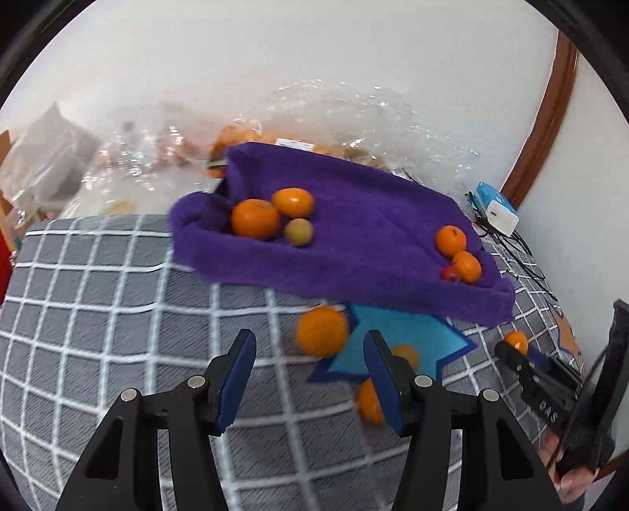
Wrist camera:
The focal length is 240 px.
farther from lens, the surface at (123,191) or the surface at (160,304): The surface at (123,191).
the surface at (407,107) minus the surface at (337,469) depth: 0.259 m.
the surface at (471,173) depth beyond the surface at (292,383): 0.345 m.
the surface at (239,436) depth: 0.111 m.
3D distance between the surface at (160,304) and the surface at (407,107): 0.507 m.
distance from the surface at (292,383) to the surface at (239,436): 0.049 m.
